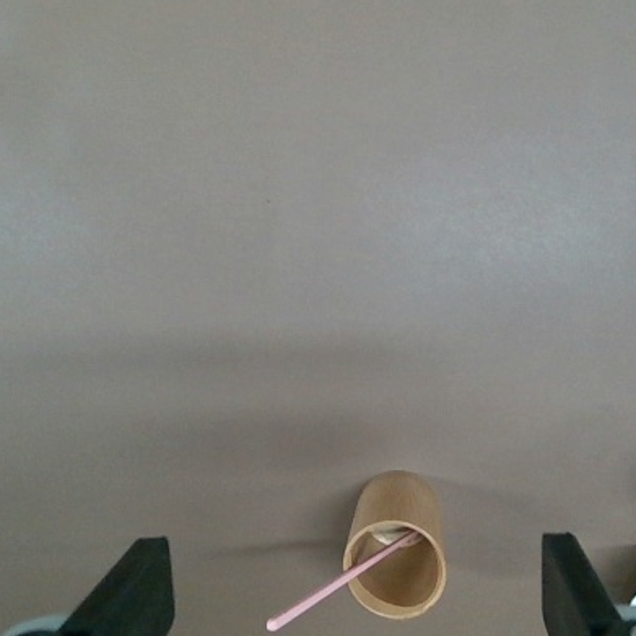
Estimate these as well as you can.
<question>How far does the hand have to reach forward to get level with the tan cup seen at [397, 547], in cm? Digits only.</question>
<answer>34.7</answer>
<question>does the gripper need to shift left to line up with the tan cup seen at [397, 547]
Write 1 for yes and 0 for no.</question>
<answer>0</answer>
